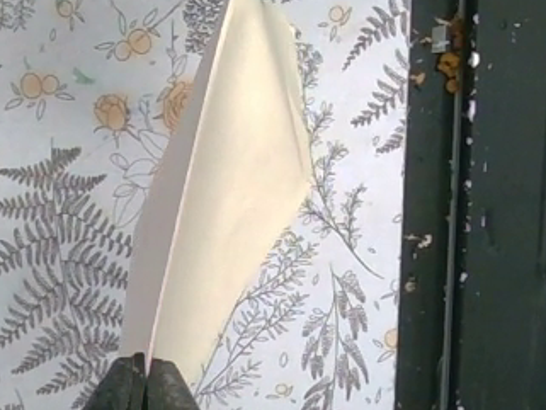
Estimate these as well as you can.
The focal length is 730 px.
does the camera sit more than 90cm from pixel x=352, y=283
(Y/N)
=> N.
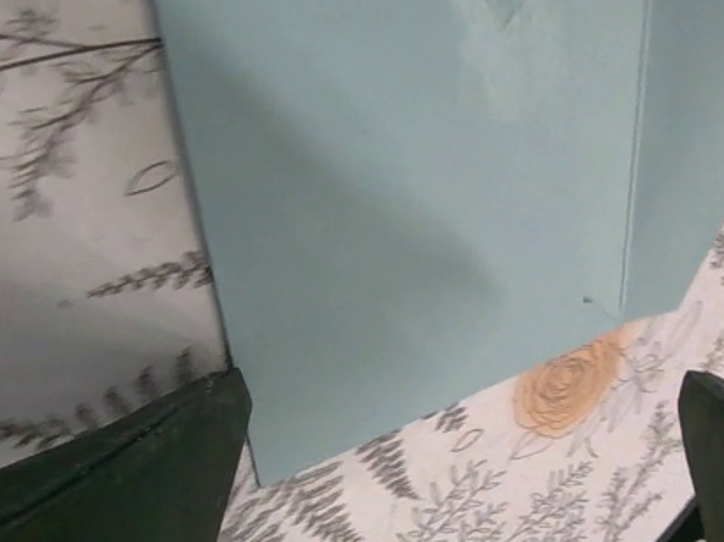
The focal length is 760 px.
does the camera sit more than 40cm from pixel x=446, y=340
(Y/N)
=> N.
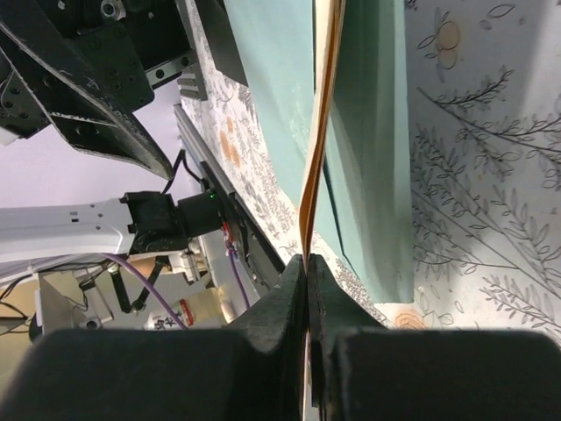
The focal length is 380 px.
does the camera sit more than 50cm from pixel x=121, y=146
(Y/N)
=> N.
